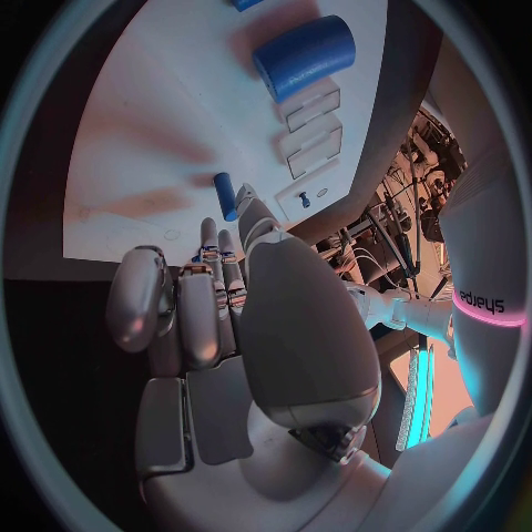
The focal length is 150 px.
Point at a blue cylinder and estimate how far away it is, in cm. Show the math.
Position in the image: (222, 182)
Edge pixels: (220, 173), (233, 221)
Apparent size = sqrt((233 - 220)^2 + (221 - 173)^2) = 50 px
Physical size: about 4.5 cm
Distance = focal length * physical size / apparent size = 150 * 4.5 / 50 = 13.5 cm
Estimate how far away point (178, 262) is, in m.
0.263
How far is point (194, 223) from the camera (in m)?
0.193
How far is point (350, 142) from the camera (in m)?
0.163
